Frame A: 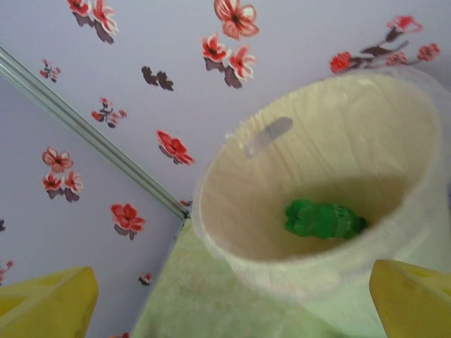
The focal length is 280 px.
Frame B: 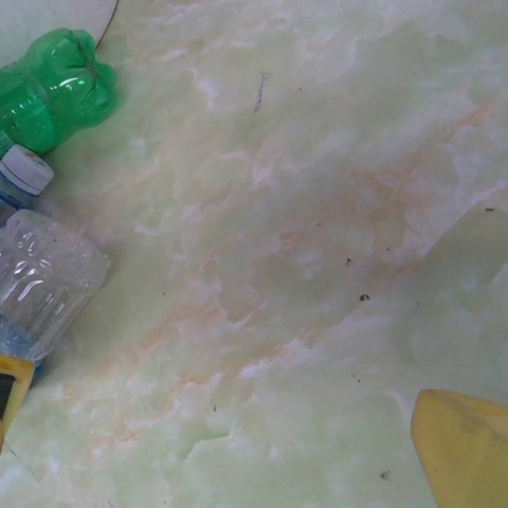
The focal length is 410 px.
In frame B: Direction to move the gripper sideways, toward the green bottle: left.
